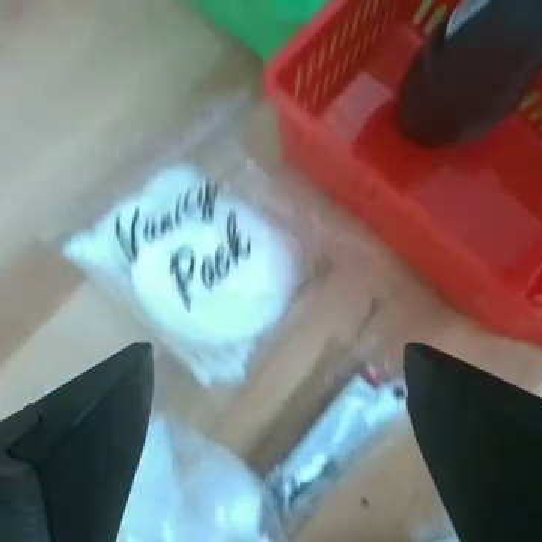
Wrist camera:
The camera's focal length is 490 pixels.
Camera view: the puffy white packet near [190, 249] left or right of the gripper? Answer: Left
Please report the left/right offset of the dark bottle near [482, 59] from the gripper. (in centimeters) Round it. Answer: Right by 7 cm
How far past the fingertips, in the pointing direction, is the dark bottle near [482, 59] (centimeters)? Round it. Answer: About 7 cm
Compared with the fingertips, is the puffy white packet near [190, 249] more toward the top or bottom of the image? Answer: Top
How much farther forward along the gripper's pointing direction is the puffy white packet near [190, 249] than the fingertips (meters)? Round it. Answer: About 0.08 m
